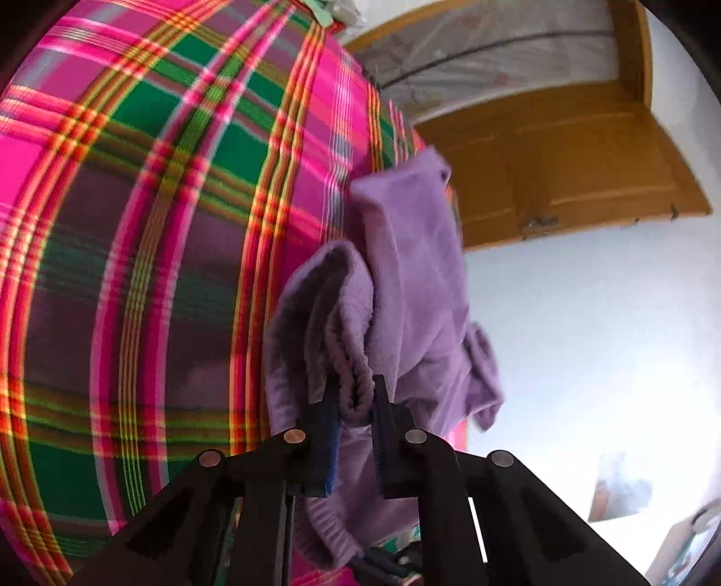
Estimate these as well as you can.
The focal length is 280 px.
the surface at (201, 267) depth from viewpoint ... 13 cm.
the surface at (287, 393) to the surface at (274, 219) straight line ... 11 cm.
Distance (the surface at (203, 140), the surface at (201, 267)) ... 8 cm.
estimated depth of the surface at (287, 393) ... 14 cm.
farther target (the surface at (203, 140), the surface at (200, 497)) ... The surface at (203, 140).
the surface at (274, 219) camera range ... 17 cm.
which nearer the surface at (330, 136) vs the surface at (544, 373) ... The surface at (330, 136).
